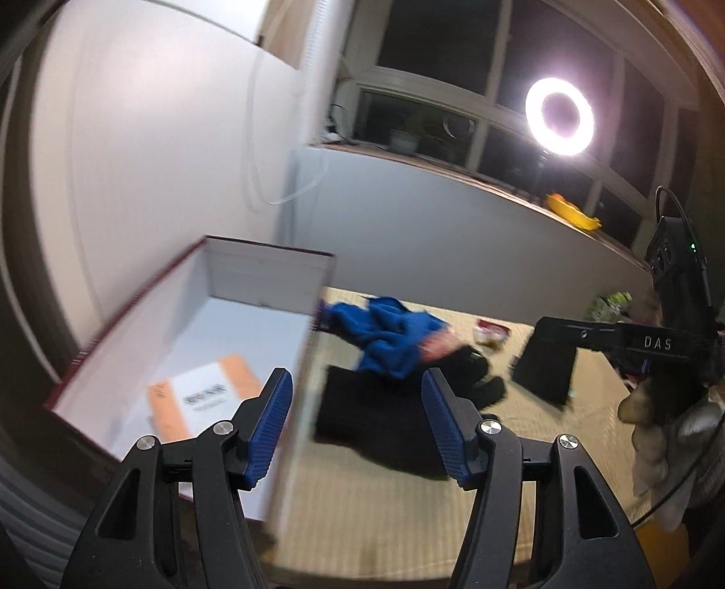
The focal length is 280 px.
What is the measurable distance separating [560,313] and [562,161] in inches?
39.96

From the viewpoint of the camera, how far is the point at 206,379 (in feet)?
0.729

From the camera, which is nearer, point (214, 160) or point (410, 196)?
point (214, 160)

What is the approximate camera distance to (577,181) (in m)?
1.177

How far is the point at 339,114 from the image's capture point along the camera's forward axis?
1.125 m

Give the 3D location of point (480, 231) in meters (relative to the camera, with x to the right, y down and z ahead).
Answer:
(0.346, -0.197, 0.714)

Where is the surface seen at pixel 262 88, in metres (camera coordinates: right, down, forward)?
(-0.162, -0.365, 0.355)

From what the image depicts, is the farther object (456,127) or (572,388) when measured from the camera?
(456,127)

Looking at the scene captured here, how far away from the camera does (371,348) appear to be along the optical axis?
0.318 m

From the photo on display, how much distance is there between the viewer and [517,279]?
777mm

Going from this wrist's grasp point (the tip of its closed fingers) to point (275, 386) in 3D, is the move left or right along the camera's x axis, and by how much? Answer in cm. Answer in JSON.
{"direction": "left", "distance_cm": 3.1}

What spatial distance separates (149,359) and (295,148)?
602 mm

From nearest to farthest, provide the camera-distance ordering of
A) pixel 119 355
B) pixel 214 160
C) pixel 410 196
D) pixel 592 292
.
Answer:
1. pixel 119 355
2. pixel 214 160
3. pixel 410 196
4. pixel 592 292

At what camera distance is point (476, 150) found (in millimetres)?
1190

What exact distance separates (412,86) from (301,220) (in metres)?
0.969

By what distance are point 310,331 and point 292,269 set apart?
154 millimetres

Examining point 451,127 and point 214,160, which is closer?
point 214,160

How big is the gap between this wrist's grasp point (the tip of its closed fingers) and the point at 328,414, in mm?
134

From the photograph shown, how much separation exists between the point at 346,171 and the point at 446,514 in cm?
72.1

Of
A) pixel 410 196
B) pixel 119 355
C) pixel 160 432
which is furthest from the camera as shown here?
pixel 410 196

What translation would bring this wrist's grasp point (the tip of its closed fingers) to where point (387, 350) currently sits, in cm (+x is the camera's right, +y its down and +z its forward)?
(3.2, 1.6, 16.0)

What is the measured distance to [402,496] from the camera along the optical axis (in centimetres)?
20.4

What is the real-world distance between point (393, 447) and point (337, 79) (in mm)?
1392

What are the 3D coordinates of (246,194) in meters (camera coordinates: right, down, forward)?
(-0.199, -0.194, 0.451)

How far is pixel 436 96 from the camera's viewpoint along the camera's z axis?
1.058 meters

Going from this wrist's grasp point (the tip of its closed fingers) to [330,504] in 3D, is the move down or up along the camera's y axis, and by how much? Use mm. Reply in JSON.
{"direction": "down", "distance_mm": 137}

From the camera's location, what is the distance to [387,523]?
18.2cm
